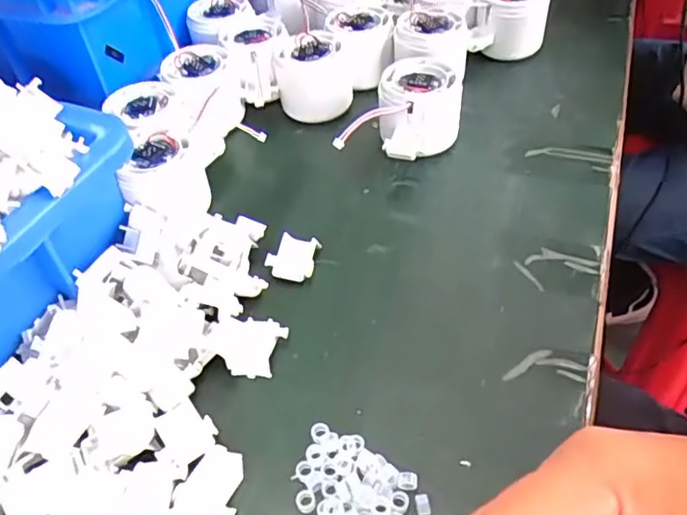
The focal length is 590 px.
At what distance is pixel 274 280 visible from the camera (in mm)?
358

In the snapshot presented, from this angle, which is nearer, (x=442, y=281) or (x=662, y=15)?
(x=442, y=281)

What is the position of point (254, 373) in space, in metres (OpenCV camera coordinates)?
(-0.048, 0.062, 0.316)

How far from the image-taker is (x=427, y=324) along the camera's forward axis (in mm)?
335

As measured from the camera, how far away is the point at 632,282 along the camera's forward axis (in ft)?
3.11

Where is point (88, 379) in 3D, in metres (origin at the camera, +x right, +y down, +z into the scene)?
(-0.124, 0.059, 0.288)

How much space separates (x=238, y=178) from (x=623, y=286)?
75.0 centimetres

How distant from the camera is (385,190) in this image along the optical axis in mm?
413

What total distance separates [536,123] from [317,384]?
273 millimetres

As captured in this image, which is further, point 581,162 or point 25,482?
point 581,162

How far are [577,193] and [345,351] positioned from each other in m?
0.20

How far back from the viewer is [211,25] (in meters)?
0.50

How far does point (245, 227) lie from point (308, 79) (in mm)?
153

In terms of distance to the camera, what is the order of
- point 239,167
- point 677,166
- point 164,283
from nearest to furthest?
point 164,283
point 239,167
point 677,166

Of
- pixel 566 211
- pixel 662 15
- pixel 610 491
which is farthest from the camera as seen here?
pixel 662 15

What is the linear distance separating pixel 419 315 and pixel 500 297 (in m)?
0.05

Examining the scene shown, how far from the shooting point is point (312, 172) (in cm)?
44.2

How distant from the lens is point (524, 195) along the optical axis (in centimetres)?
39.8

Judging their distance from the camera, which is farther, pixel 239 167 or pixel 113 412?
pixel 239 167

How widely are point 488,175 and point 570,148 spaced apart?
0.07 meters

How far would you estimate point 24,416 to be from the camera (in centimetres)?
28.4

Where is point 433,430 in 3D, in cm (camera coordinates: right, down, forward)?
(4.4, 8.5, 28.9)

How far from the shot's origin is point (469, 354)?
0.32 metres
